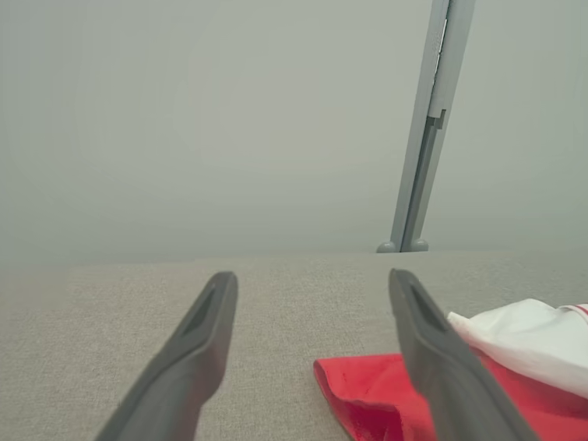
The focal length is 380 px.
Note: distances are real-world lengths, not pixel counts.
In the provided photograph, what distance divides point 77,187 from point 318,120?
15.99 inches

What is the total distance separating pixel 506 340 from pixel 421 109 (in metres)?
0.521

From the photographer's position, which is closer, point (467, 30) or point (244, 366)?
point (244, 366)

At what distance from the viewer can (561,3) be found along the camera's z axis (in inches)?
25.07

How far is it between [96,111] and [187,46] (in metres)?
0.166

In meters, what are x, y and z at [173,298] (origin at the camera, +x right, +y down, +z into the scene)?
(-0.113, 0.073, 0.360)

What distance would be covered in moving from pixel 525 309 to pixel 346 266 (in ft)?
0.623

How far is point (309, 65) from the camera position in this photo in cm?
62.4

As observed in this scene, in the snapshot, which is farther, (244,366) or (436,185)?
(436,185)

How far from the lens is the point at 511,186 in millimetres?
775

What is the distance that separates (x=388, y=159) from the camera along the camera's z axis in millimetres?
711

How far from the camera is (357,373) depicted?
0.811 ft

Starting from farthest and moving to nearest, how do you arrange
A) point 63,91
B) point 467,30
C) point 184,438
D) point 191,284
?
point 467,30 > point 63,91 > point 191,284 > point 184,438

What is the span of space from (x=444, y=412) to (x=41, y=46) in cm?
67.0

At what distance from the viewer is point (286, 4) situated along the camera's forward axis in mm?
584

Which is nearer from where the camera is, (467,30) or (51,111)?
(51,111)

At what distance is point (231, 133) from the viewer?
64.4 cm

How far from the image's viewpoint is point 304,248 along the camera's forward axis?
2.476 feet

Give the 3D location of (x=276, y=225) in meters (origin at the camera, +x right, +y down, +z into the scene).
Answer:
(-0.032, 0.011, 0.725)

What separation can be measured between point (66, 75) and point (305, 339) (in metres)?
0.522

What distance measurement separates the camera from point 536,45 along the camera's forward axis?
662mm

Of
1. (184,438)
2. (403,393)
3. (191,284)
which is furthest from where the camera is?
(191,284)

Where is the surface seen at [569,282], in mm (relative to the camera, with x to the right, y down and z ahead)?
(312, 69, 405)
